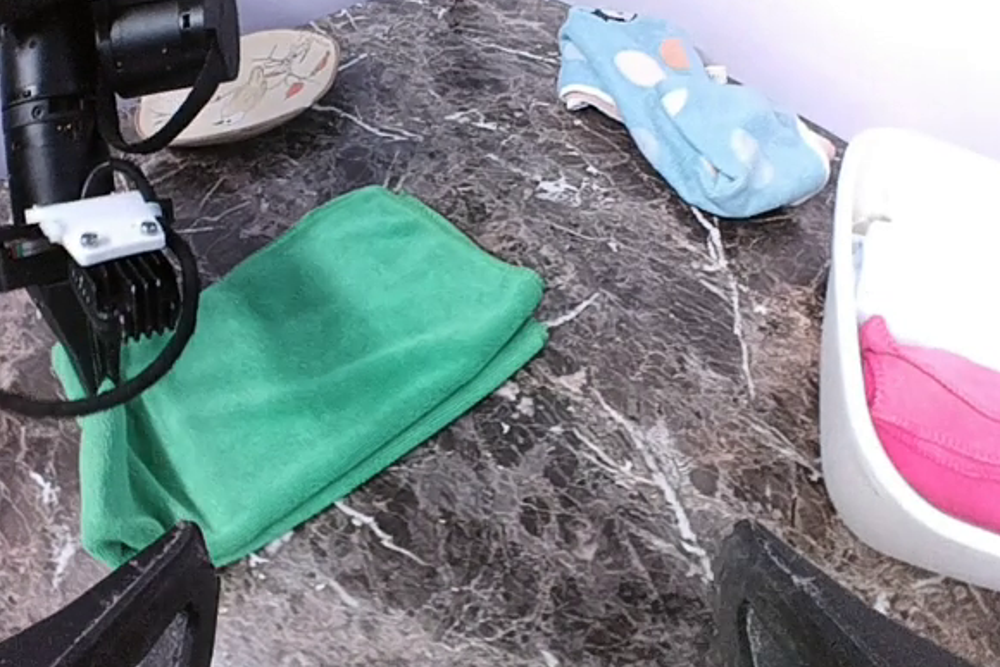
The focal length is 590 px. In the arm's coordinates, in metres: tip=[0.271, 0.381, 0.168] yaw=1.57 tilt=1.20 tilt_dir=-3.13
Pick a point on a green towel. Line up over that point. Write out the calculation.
Green towel: at (314, 357)
Going straight down, the gripper lands at: (481, 654)
Offset right in the picture: about -0.083 m
Offset up in the picture: about 0.144 m
Picture right, in the arm's axes = (cos(yaw), sin(yaw)) = (cos(1.57), sin(1.57)) = (0.001, 1.000)
Picture up, in the arm's axes = (-sin(yaw), cos(yaw)) = (-1.000, 0.001)
Move = offset right * picture right + offset up * picture up = -0.083 * (0.001, 1.000) + 0.144 * (-1.000, 0.001) = (-0.144, -0.083) m
Goal = tip + move = (0.271, 0.381) + (-0.144, -0.083) = (0.127, 0.298) m
Distance to move = sqrt((-0.144)^2 + (-0.083)^2) = 0.166 m
Already lined up (within 0.02 m)? 0.166 >= 0.02, so no
